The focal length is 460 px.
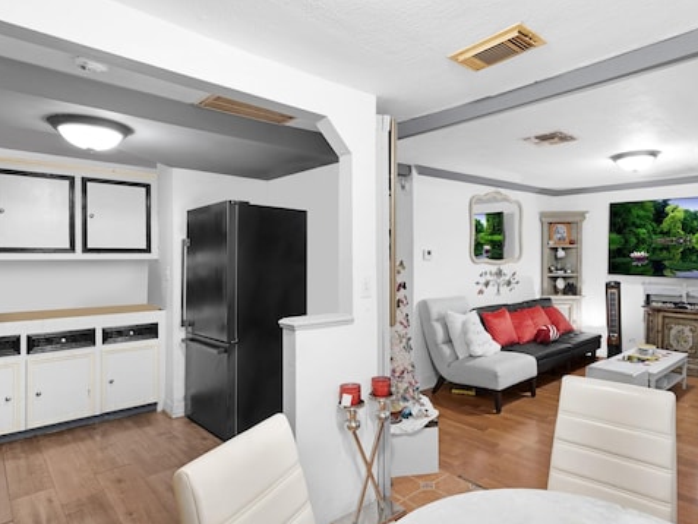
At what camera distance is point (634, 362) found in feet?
13.5

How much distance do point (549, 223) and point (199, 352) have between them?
4.84 metres

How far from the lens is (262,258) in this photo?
11.9 feet

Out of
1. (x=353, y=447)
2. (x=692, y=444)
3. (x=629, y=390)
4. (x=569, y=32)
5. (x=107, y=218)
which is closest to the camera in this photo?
(x=629, y=390)

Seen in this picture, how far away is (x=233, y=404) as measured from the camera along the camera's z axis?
3467 millimetres

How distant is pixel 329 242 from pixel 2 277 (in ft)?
9.11

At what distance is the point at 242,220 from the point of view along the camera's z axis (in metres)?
3.46

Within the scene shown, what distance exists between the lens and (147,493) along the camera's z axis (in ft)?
9.43

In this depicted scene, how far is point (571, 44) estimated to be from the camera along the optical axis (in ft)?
6.27

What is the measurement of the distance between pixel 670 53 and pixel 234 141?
247 centimetres

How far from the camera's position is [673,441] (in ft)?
4.69

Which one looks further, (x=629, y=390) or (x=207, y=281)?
(x=207, y=281)

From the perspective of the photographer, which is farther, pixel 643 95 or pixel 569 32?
pixel 643 95

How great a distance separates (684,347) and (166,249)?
570cm

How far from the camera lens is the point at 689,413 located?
3750 mm

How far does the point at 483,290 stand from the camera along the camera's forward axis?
540 centimetres

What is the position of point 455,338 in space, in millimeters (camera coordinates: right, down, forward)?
(1055, 754, 4374)

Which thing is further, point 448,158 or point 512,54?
point 448,158

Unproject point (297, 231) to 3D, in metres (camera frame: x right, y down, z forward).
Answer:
(-0.41, -0.25, 3.86)

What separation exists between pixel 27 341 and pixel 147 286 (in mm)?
1187

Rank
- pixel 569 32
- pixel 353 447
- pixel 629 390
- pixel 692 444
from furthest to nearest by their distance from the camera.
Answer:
pixel 692 444 > pixel 353 447 > pixel 569 32 > pixel 629 390

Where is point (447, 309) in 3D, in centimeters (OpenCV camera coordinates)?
(104, 50, 469)

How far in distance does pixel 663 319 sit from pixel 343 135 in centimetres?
488
